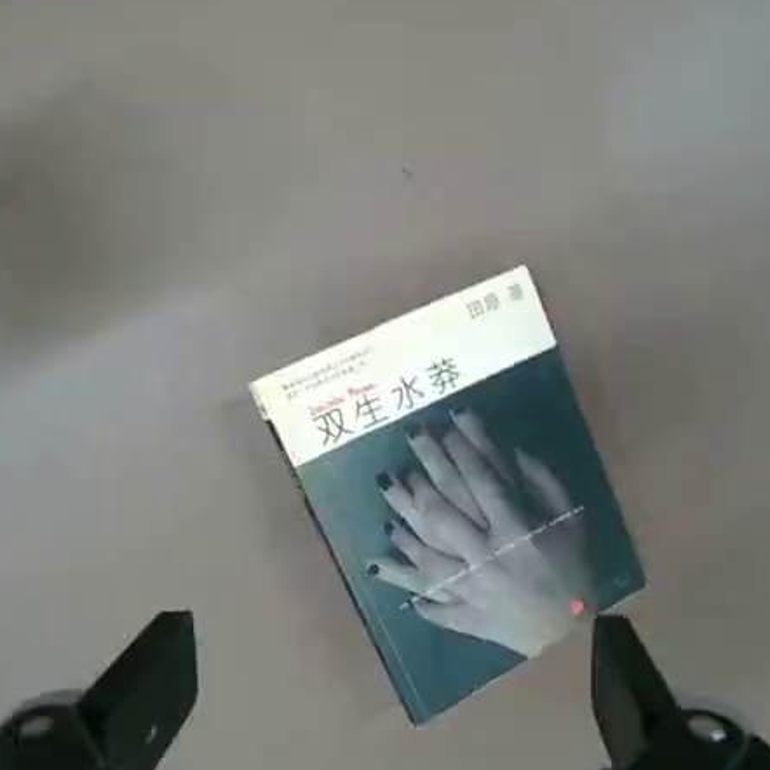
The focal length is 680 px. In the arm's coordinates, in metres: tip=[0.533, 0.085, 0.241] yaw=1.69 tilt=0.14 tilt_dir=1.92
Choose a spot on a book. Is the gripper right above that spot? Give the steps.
Book: pixel (432, 434)
Going straight down, the gripper lands at: (372, 462)
Error right in the picture: about 0.034 m
Error up in the picture: about 0.014 m
Picture right, in the arm's axes = (cos(yaw), sin(yaw)) = (cos(1.69), sin(1.69)) = (-0.119, 0.993)
Picture up, in the arm's axes = (-sin(yaw), cos(yaw)) = (-0.993, -0.119)
Move = error right * picture right + error up * picture up = 0.034 * (-0.119, 0.993) + 0.014 * (-0.993, -0.119) = (-0.018, 0.032) m
Target = tip + move = (0.533, 0.085) + (-0.018, 0.032) = (0.515, 0.117) m
Distance to move = sqrt((-0.018)^2 + 0.032^2) = 0.037 m
Lined up (within 0.02 m)? 0.037 >= 0.02, so no
